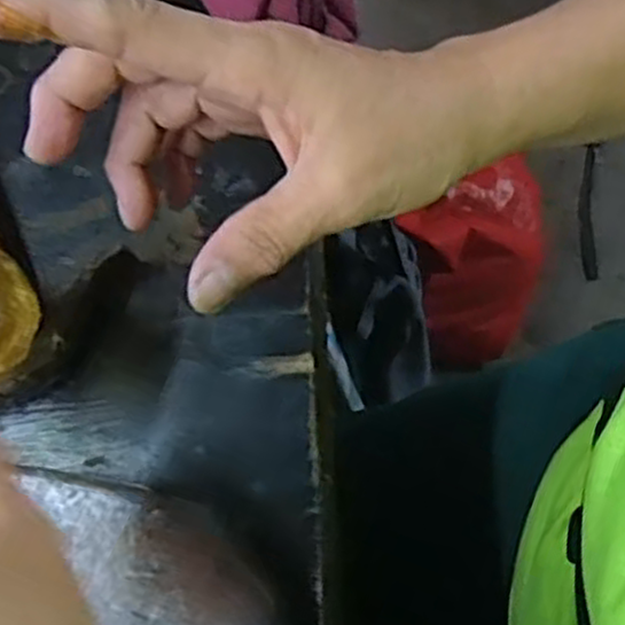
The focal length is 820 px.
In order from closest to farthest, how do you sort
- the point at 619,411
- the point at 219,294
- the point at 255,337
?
the point at 219,294 → the point at 619,411 → the point at 255,337

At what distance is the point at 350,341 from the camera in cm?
80.0

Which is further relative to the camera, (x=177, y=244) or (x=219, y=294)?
(x=177, y=244)

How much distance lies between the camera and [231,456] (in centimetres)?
35.7

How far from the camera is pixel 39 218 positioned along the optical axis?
1.310ft

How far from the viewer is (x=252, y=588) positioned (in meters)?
0.326

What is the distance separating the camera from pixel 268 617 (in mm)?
320

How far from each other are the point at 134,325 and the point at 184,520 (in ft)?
0.303

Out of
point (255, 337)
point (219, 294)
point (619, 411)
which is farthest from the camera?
point (255, 337)

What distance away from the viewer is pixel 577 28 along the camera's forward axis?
29.8cm

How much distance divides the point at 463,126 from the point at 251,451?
0.165 metres

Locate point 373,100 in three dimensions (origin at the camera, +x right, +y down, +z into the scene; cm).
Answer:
(2.0, -6.7, 26.8)

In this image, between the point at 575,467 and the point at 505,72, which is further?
the point at 575,467

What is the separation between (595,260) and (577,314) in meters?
0.081

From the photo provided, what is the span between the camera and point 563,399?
1.491 ft

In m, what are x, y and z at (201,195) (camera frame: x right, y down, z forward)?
(-0.049, -0.053, 0.397)

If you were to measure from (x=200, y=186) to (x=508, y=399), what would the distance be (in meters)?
0.206

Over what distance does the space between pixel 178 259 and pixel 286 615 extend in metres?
0.164

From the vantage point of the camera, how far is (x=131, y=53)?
253mm

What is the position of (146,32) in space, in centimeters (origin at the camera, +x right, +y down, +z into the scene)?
(-4.6, -7.9, 25.1)

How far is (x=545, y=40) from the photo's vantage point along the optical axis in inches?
11.67

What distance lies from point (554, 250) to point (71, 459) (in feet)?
2.888

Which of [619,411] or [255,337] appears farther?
[255,337]
